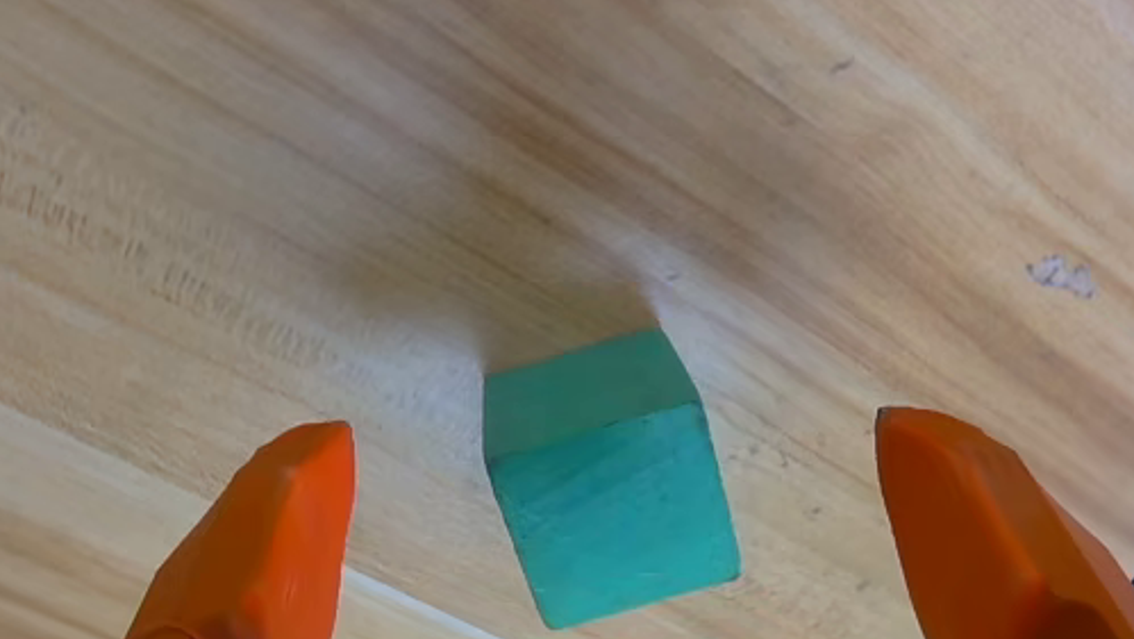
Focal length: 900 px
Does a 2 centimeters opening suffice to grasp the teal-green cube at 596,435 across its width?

Nope

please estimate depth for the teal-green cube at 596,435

0.160 meters

